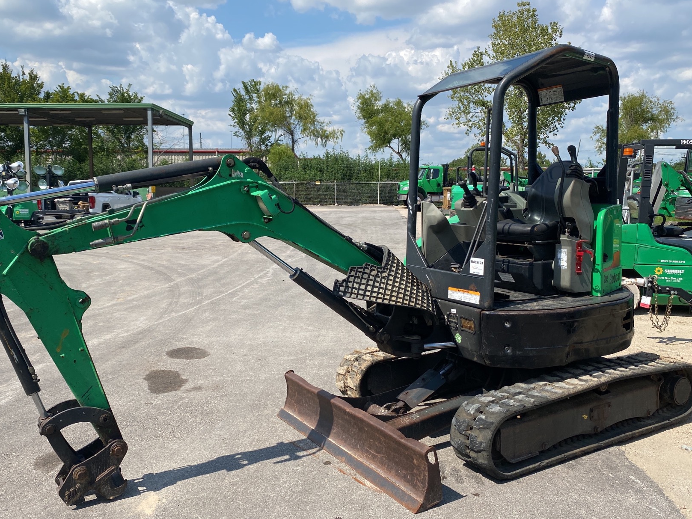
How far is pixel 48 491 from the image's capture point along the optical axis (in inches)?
164

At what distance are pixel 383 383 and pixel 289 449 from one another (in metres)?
1.21

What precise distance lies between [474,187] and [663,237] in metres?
5.84

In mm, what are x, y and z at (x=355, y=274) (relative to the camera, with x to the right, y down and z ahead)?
(72, 114, 4629)

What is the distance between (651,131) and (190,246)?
35.1 metres

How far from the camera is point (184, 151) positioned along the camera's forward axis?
194 ft

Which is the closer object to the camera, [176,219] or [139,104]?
[176,219]

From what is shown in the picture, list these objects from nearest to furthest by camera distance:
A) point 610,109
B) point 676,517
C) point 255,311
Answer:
point 676,517, point 610,109, point 255,311

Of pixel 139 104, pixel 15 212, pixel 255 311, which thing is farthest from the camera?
pixel 139 104

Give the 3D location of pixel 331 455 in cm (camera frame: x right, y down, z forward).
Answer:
(-11, 150, 477)

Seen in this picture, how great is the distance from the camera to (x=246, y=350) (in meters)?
7.65

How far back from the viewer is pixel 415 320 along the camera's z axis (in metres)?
4.94

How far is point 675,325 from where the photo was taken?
30.1ft

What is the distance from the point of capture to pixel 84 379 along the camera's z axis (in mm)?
3964

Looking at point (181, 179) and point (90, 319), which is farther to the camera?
point (90, 319)

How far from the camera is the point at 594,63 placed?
5.08 metres

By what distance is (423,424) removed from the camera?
4748mm

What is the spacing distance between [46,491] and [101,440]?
55cm

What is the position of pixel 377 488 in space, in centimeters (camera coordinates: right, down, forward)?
(22, 157, 427)

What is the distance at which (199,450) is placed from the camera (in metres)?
4.81

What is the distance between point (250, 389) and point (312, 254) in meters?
2.28

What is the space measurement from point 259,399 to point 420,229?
2.22m

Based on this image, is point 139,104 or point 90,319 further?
point 139,104
